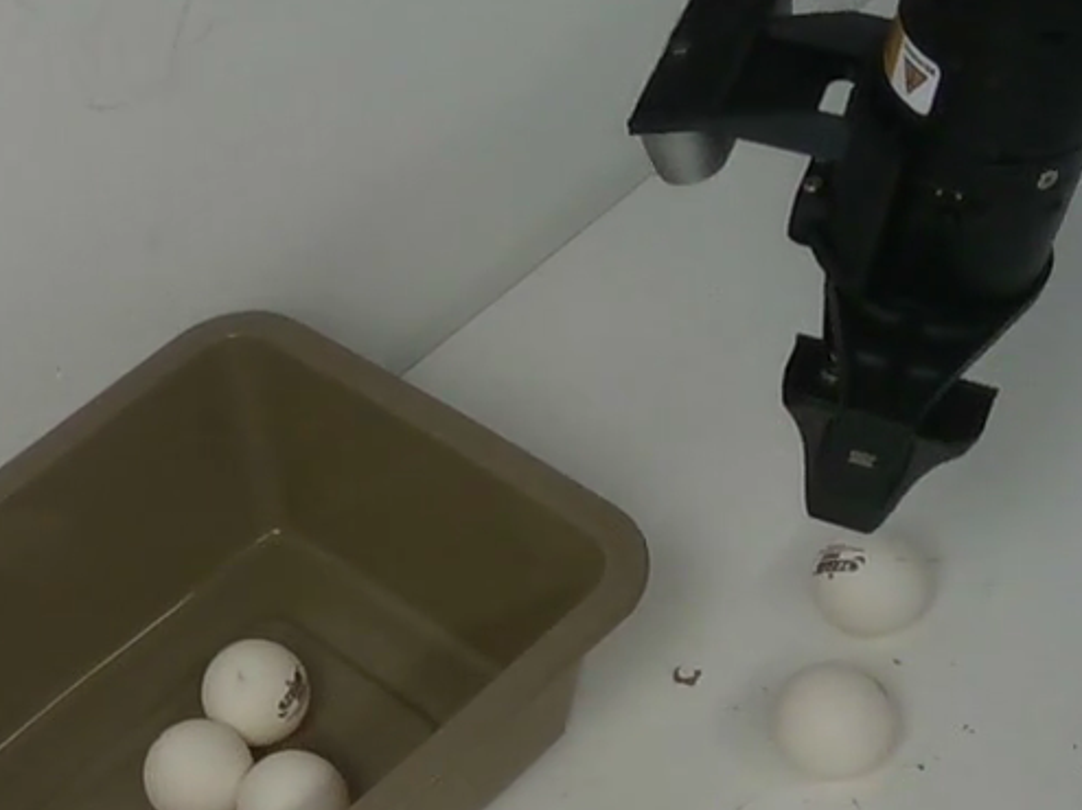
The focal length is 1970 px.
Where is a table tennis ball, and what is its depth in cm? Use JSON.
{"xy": [837, 725], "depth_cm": 65.5}
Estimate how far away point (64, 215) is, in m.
0.697
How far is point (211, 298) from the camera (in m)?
0.766
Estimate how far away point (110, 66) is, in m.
0.676
